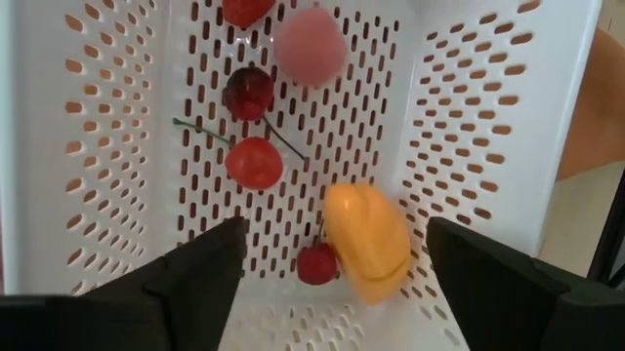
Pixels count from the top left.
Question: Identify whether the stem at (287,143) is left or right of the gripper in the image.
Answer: Left.

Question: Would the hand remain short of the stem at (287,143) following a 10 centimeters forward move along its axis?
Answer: No.

